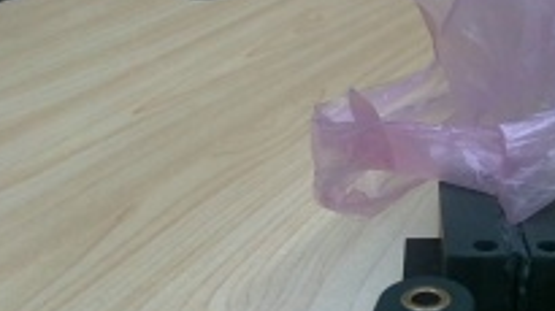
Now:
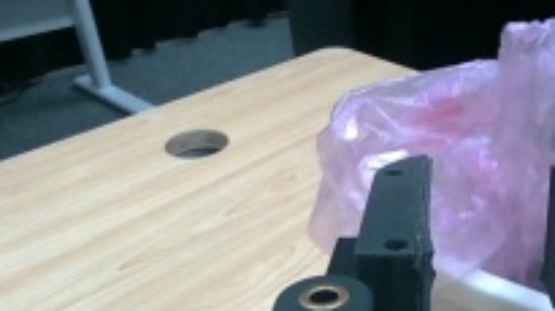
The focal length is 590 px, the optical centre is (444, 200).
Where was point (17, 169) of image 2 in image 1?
[15, 11]
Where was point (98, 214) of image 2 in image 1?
[107, 57]
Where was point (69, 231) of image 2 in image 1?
[76, 74]
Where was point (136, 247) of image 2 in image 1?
[151, 91]
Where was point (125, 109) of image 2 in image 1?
out of view
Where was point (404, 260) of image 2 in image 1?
on the gripper
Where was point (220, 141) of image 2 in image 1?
out of view
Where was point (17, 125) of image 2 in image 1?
out of view
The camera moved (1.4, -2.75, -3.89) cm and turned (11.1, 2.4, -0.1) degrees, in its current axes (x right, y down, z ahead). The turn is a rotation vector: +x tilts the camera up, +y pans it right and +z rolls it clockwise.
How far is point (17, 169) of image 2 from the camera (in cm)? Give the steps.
In image 1: (15, 11)
Lens distortion: small
Corrected for the turn = (15, 11) rotated by (-11.1, -2.4, 0.1) degrees = (-4, 126)
Shift in y = 126 - 169 = -43 px
Pixels from centre = 126 - 200 = -74 px
Depth = (focal length * move down - pixels from centre * move ahead) / shift = (590 * (-2.75) - (-74) * (-3.89)) / (-43) = (-1622.5 - 287.86) / (-43) = -1910.36 / (-43) = 44.4 cm
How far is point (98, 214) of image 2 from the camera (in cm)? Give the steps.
In image 1: (107, 57)
Lens distortion: small
Corrected for the turn = (107, 57) rotated by (-11.1, -2.4, 0.1) degrees = (84, 171)
Shift in y = 171 - 214 = -43 px
Pixels from centre = 171 - 200 = -29 px
Depth = (focal length * move down - pixels from centre * move ahead) / shift = (590 * (-2.75) - (-29) * (-3.89)) / (-43) = (-1622.5 - 112.81) / (-43) = -1735.31 / (-43) = 40.4 cm
